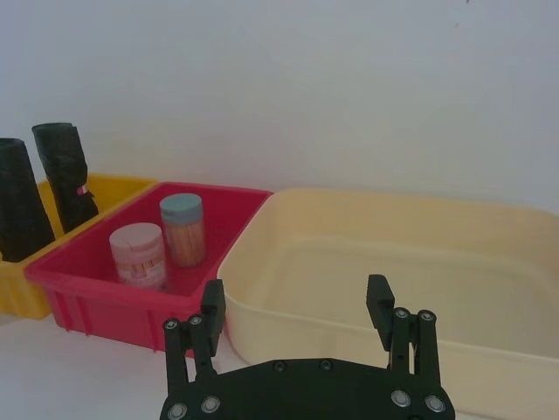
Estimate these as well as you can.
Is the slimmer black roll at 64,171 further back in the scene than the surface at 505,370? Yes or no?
Yes.

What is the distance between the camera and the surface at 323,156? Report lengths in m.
0.500m.

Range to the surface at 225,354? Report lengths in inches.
12.2in.

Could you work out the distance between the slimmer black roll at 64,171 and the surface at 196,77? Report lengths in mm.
219mm.

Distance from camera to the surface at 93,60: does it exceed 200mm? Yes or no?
Yes.

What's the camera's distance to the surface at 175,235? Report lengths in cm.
40.8cm.

